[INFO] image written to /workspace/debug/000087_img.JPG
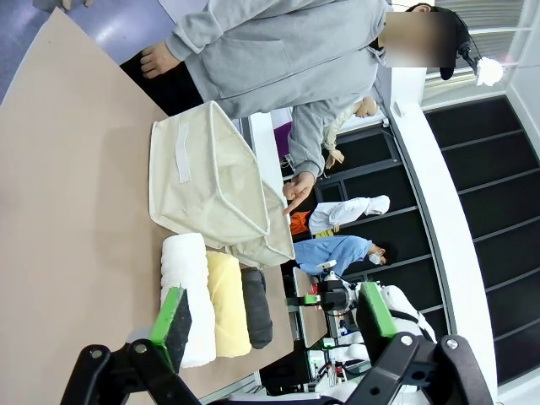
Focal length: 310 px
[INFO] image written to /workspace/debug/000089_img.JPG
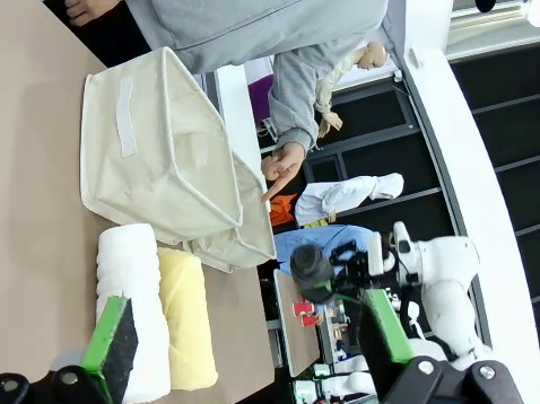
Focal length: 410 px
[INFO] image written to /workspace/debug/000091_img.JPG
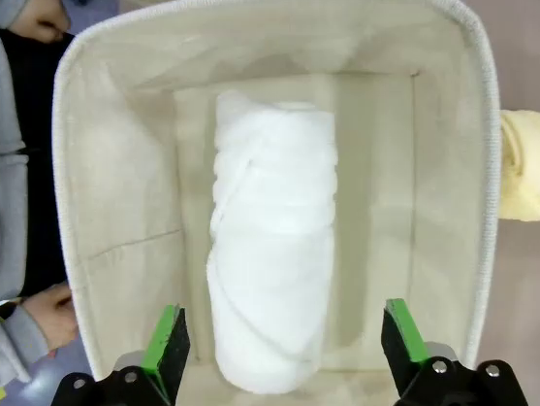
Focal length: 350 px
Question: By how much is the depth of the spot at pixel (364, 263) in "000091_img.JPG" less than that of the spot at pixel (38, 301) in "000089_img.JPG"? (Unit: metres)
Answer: 0.09 m

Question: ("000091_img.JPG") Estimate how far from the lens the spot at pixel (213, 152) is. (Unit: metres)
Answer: 0.29 m

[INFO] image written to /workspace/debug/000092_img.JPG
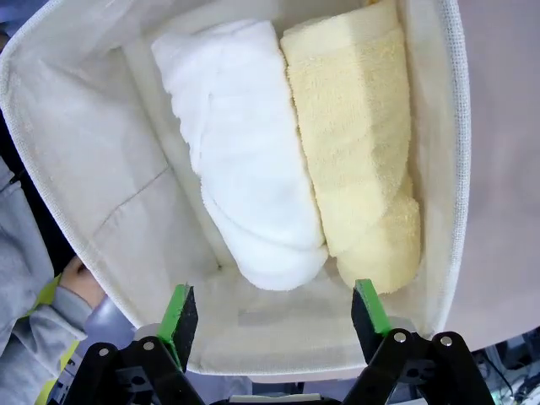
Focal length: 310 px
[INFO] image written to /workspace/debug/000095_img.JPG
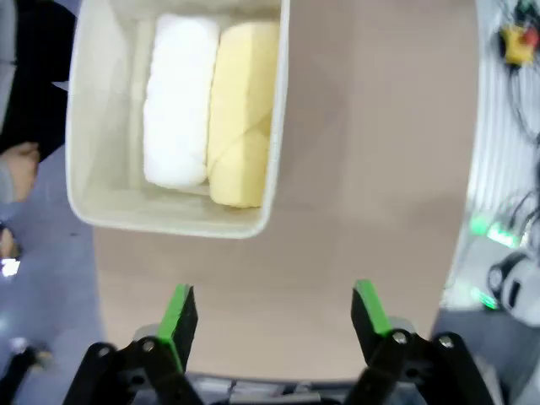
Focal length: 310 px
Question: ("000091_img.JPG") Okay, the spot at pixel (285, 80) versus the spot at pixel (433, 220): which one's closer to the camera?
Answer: The spot at pixel (433, 220)

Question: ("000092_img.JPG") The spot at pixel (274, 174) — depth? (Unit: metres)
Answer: 0.20 m

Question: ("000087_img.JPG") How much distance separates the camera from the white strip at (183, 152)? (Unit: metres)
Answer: 0.52 m

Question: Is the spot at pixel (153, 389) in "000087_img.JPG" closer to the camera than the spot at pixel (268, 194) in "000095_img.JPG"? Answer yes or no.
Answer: Yes

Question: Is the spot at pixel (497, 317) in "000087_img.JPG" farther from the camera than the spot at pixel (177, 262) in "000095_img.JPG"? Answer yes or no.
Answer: Yes

